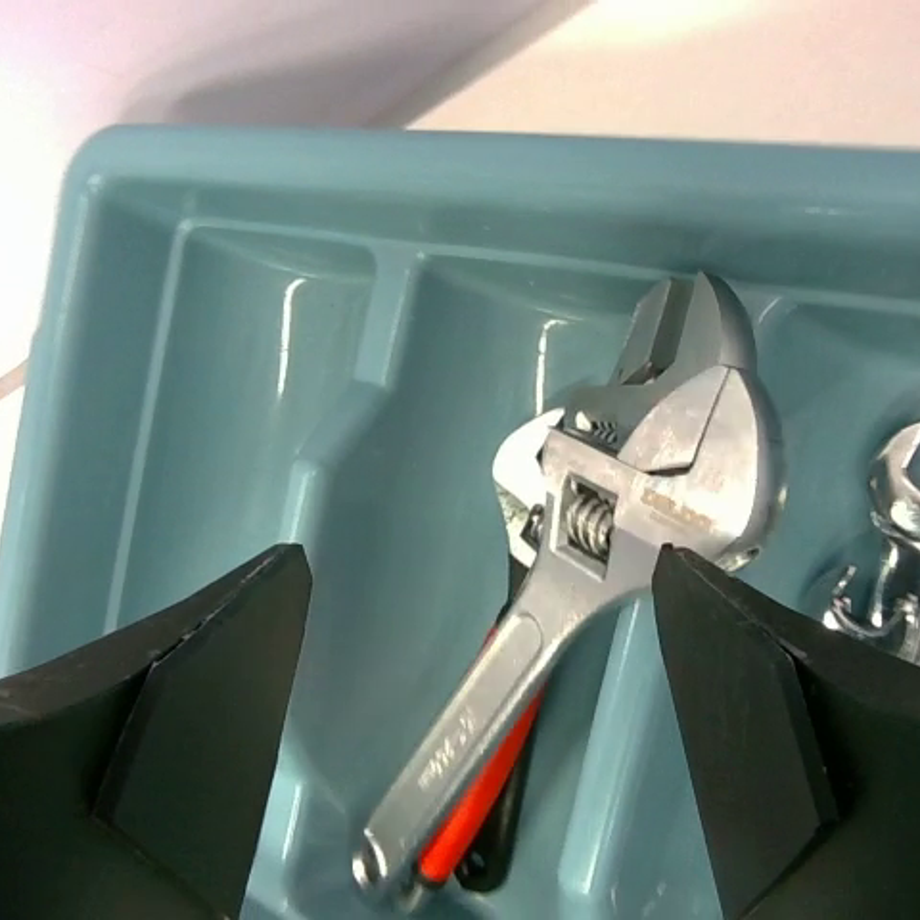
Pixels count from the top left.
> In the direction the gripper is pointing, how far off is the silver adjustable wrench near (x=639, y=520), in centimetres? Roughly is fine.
3cm
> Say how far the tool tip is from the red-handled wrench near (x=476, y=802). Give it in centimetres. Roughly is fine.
14cm
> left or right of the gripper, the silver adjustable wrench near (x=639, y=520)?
Right
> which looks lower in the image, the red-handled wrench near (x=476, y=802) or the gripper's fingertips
The red-handled wrench near (x=476, y=802)
